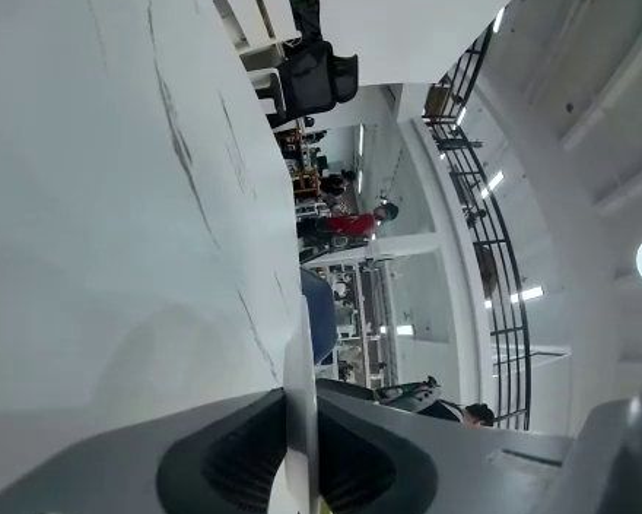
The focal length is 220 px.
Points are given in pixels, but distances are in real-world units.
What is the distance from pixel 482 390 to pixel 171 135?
3503 mm

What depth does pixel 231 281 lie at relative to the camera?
0.562 feet

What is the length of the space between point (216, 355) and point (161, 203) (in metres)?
0.103

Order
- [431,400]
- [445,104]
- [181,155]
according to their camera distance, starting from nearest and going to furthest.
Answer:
1. [181,155]
2. [431,400]
3. [445,104]

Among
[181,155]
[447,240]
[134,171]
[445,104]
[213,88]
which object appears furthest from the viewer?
[445,104]

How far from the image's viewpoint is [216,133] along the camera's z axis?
174 mm

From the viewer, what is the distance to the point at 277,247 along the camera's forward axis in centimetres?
34.5

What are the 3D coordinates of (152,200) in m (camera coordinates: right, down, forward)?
(-0.085, -0.031, 0.094)

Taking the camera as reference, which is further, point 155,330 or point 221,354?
point 221,354

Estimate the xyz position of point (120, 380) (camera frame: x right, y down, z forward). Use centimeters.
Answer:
(-7.7, 4.7, 5.7)

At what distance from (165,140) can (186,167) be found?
23 mm

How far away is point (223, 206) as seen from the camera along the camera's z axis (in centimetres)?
17.6

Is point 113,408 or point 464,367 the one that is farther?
point 464,367

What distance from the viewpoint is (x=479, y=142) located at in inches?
154.41

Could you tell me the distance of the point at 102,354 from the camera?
5.3 centimetres

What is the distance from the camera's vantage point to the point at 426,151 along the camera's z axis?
3348 millimetres

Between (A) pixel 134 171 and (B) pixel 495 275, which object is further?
(B) pixel 495 275

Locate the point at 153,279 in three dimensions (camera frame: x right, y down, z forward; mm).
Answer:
(-80, 9, 88)

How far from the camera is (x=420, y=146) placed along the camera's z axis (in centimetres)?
342.6

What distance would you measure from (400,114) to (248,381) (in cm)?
438.4

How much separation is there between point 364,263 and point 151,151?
3215 millimetres

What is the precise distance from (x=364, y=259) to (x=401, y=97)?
2.655m

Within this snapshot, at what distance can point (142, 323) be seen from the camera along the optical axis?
0.249 ft
